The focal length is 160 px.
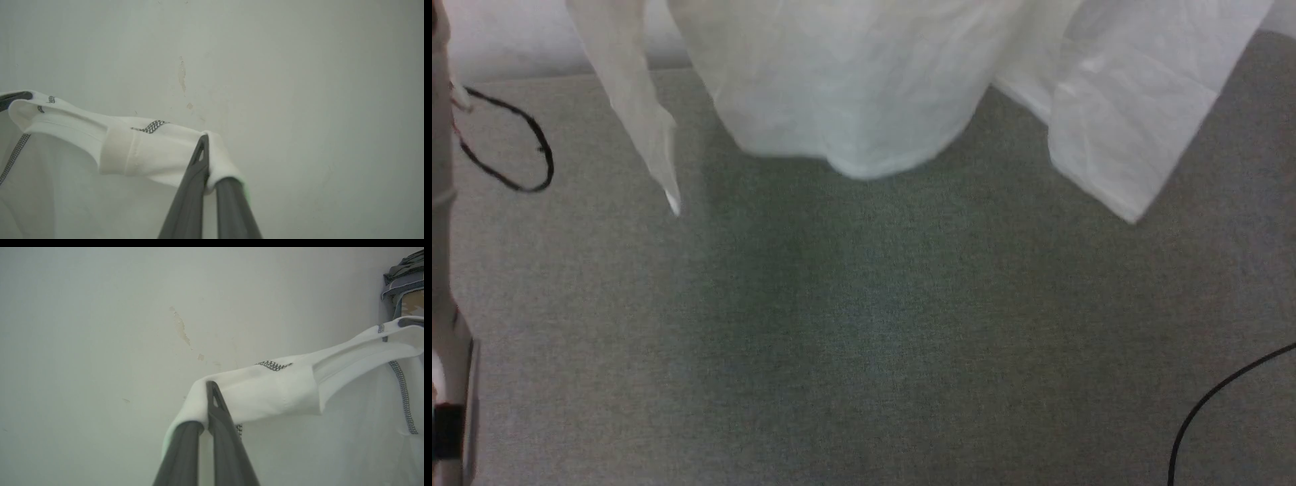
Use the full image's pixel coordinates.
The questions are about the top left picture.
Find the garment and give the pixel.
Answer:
[148,149]

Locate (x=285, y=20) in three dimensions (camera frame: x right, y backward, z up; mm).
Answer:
(182, -393, 243)

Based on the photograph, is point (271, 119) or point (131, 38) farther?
point (131, 38)

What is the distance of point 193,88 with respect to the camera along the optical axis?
1.462 ft

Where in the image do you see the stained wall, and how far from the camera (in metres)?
(298, 99), 0.384 metres

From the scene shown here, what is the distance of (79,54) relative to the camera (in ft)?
1.71

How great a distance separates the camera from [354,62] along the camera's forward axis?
354 millimetres

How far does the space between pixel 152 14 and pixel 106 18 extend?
0.16 metres

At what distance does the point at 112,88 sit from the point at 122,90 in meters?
0.04

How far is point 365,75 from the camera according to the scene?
34.7 cm

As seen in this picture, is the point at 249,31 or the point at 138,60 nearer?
the point at 249,31

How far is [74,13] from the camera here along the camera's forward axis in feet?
1.73

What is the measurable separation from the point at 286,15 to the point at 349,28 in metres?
0.14

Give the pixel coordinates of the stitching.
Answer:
[150, 126]

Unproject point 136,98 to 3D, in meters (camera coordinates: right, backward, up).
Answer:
(-0.222, -0.481, 0.060)

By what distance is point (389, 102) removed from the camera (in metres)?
0.34

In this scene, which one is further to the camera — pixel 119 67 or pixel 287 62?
pixel 119 67

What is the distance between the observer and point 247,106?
0.41m

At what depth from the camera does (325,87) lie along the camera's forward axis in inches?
14.52

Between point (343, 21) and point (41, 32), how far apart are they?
0.94 metres
